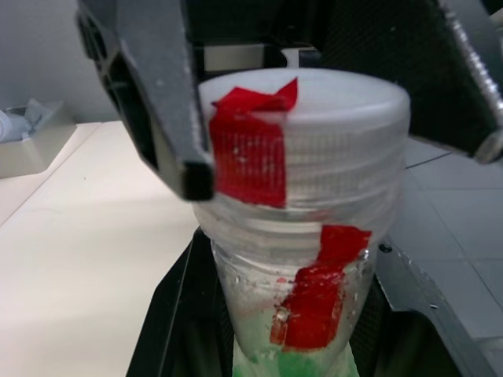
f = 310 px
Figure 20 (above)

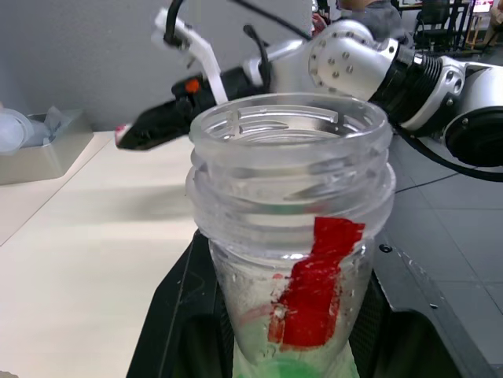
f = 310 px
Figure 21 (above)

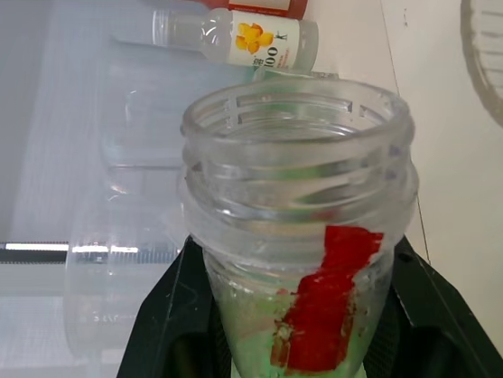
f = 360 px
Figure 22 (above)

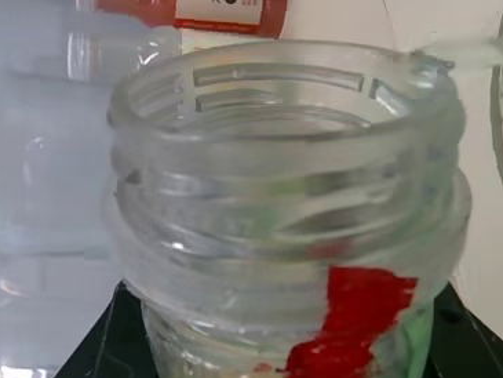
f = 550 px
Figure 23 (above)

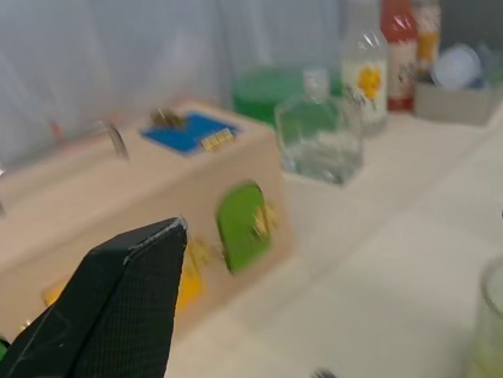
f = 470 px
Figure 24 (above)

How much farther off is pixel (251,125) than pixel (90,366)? ~33.2 cm
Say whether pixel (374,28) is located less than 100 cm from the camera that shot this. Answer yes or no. yes
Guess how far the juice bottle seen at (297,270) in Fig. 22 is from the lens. ~5.6 cm
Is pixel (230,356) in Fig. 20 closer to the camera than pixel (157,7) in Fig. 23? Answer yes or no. yes
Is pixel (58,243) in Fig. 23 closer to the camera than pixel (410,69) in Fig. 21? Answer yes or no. no
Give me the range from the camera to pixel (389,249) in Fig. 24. ~43.6 cm
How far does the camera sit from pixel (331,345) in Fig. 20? ~6.0 cm
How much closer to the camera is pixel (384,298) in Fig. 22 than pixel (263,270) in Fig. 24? 36.0 cm
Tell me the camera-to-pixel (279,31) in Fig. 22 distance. ~40.1 cm
